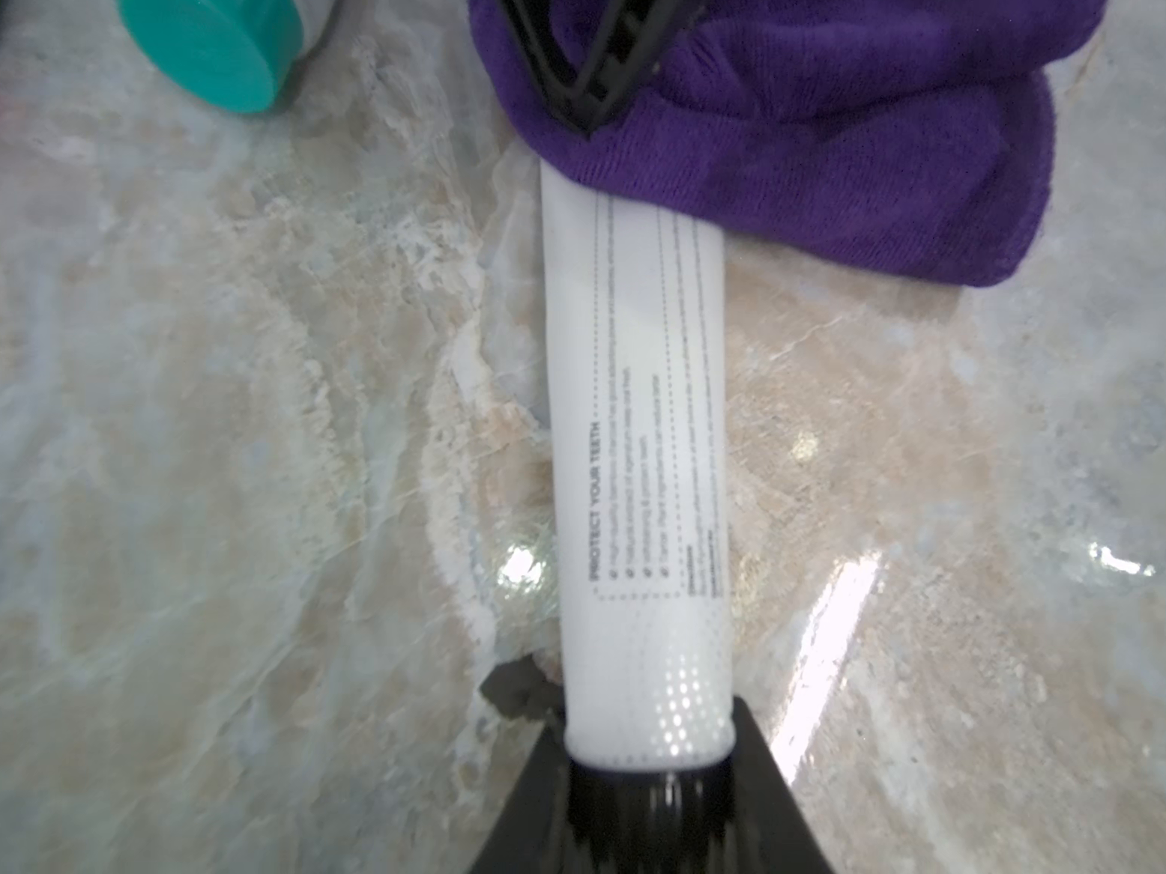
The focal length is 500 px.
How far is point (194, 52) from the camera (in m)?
0.11
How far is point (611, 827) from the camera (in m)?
0.07
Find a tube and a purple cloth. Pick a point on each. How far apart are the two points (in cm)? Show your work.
Tube: at (634, 261), depth: about 11.1 cm
Purple cloth: at (838, 120), depth: about 12.2 cm
Difference across the image: about 6.0 cm
Depth difference = 12.2 - 11.1 = 1.1 cm
Distance = sqrt(difference across the image^2 + depth difference^2) = sqrt(6.0^2 + 1.1^2) = 6.1 cm
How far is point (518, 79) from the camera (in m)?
0.11
